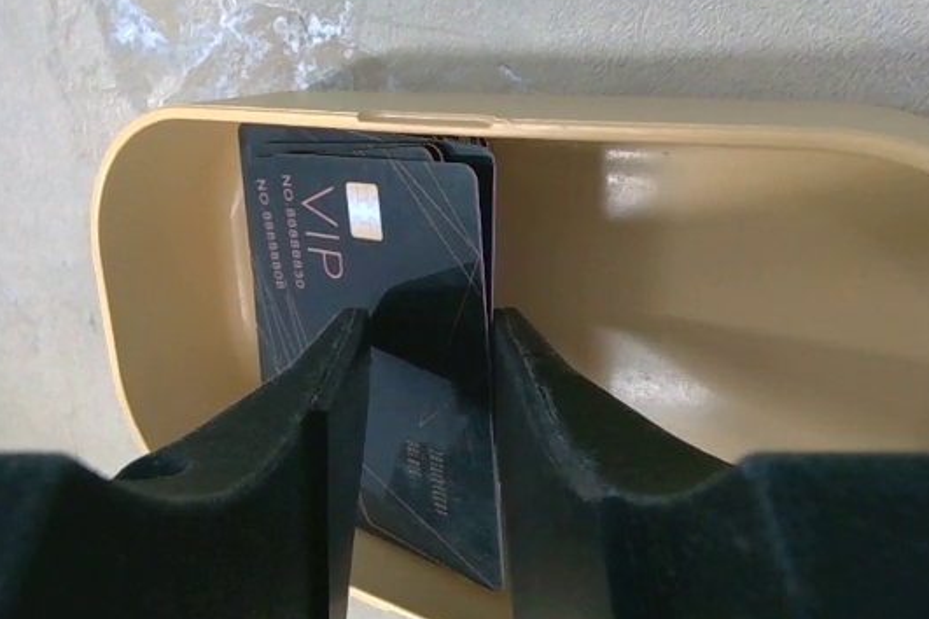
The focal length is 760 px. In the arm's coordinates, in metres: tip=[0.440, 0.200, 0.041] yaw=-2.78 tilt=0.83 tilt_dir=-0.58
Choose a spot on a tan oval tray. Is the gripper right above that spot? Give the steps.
Tan oval tray: at (791, 266)
Spot straight below the gripper: (429, 322)
Offset right in the image ~ 0.060 m
Offset up in the image ~ 0.015 m
Image right, in the arm's axes = (cos(yaw), sin(yaw)) = (cos(-2.78), sin(-2.78)) = (-0.935, -0.354)
Image up, in the arm's axes = (-sin(yaw), cos(yaw)) = (0.354, -0.935)
Move = offset right * image right + offset up * image up = 0.060 * (-0.935, -0.354) + 0.015 * (0.354, -0.935) = (-0.051, -0.035) m
New position = tip + move = (0.440, 0.200) + (-0.051, -0.035) = (0.389, 0.165) m
Length of the move = sqrt((-0.051)**2 + (-0.035)**2) = 0.062 m
Lined up (within 0.02 m)? 0.062 >= 0.02, so no
